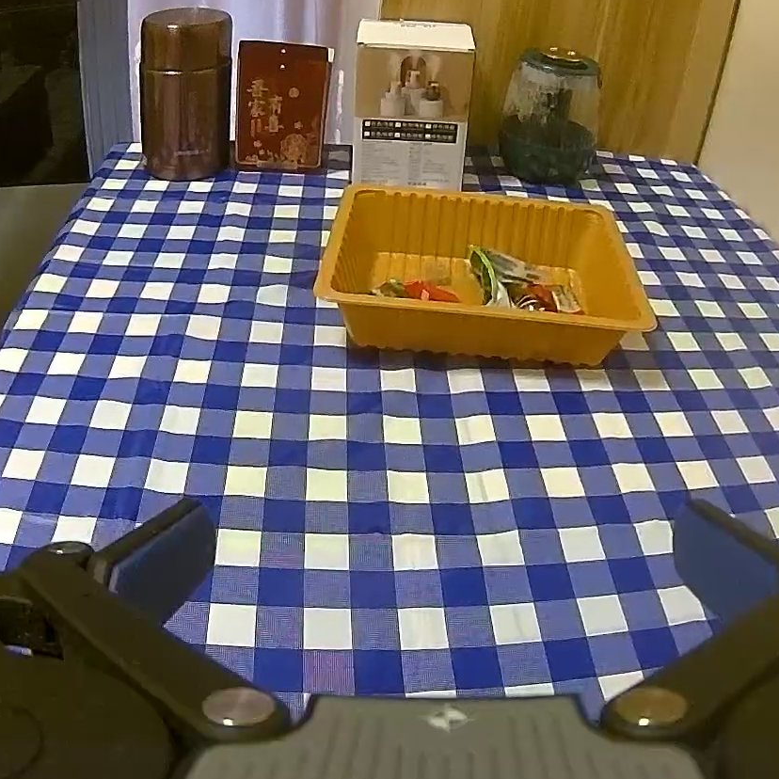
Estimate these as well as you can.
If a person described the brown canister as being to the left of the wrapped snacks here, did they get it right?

yes

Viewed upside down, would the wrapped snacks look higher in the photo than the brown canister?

yes

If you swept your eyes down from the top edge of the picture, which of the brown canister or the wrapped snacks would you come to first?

the brown canister

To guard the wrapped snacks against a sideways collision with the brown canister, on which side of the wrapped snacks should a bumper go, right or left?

left

